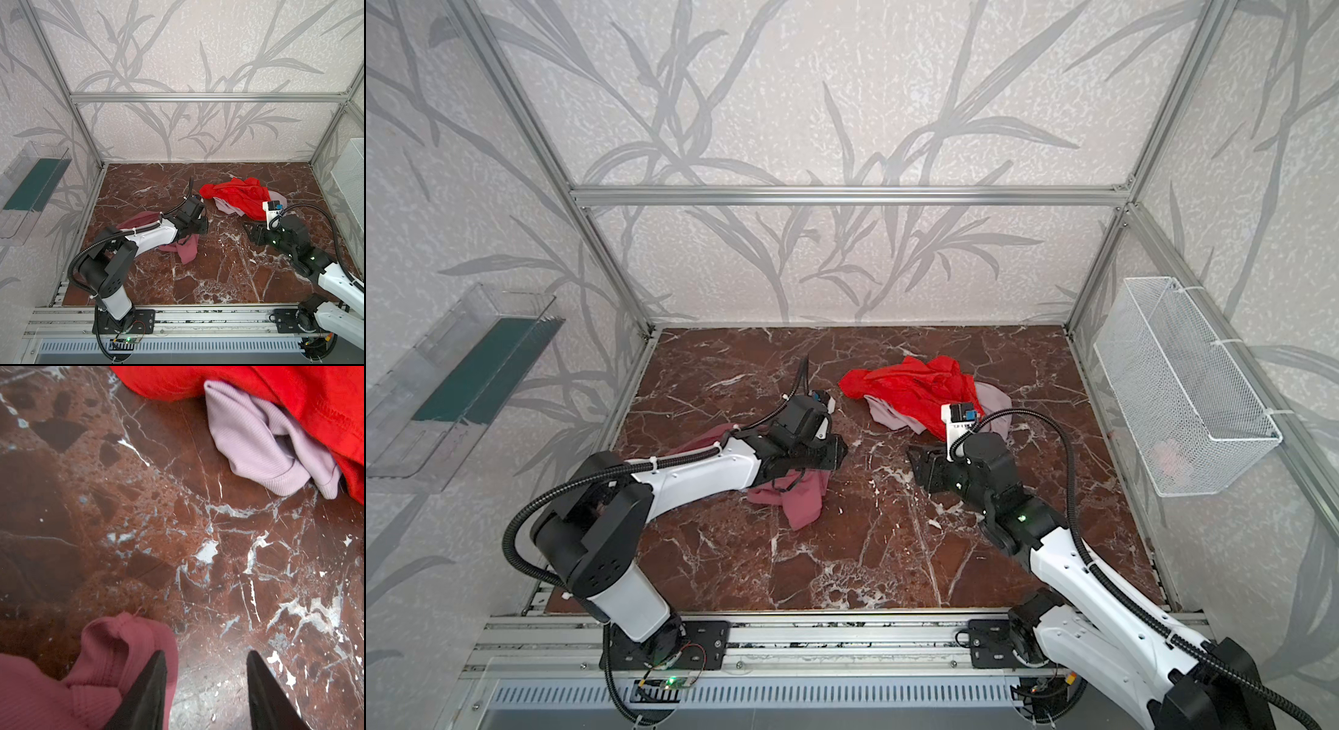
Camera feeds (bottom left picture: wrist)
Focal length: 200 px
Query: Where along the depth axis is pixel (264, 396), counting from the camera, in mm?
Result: 141 millimeters
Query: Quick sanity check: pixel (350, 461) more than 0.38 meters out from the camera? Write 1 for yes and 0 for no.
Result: 0
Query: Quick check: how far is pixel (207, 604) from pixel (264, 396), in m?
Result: 0.150 meters
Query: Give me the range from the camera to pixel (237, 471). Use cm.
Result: 16.5 centimeters
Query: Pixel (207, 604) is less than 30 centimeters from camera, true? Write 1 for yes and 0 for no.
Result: 1
